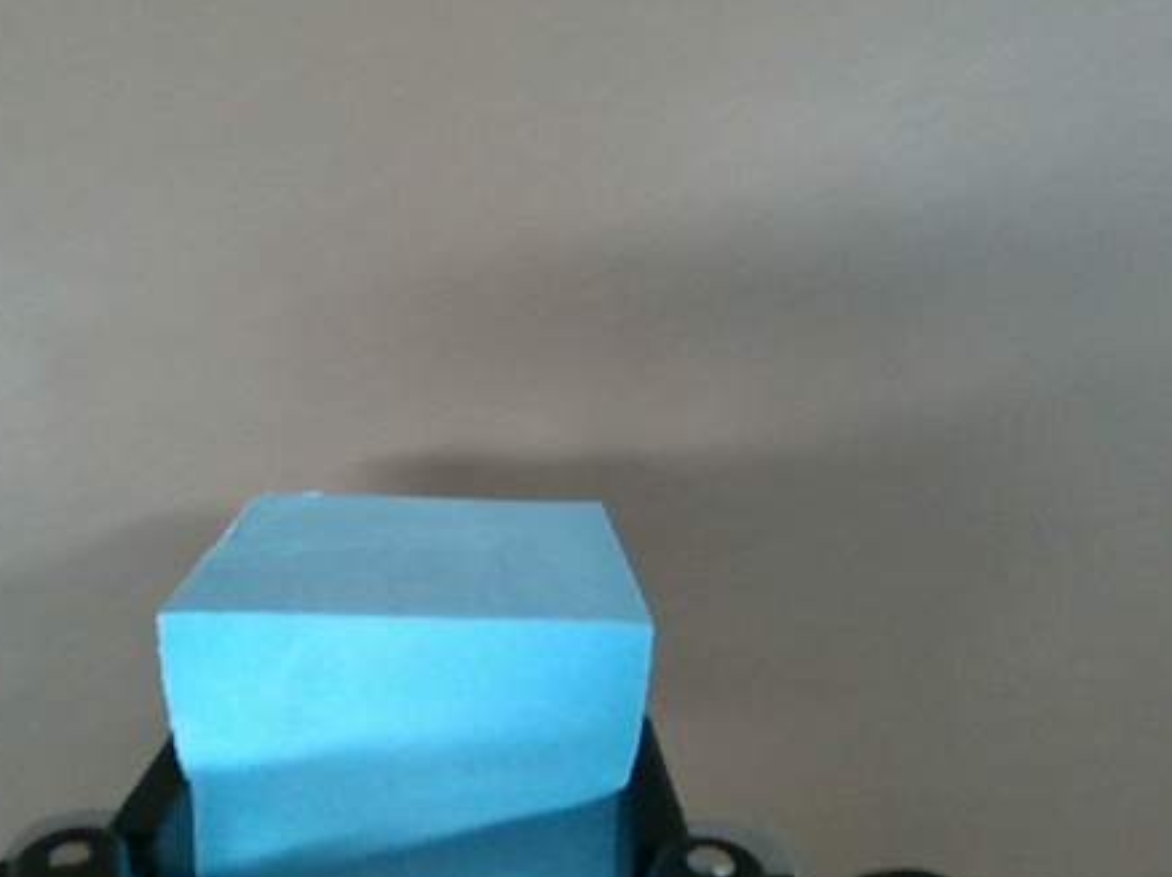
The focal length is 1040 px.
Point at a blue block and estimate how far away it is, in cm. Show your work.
Location: (405, 680)
Endpoints: (183, 768), (630, 768)
Apparent size = 630 - 183 = 447 px
Actual size ≈ 5.4 cm
Depth = focal length * actual size / apparent size = 1040 * 5.4 / 447 = 12.6 cm
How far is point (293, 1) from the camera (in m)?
0.227
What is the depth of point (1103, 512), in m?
0.250
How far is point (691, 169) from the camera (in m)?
0.237
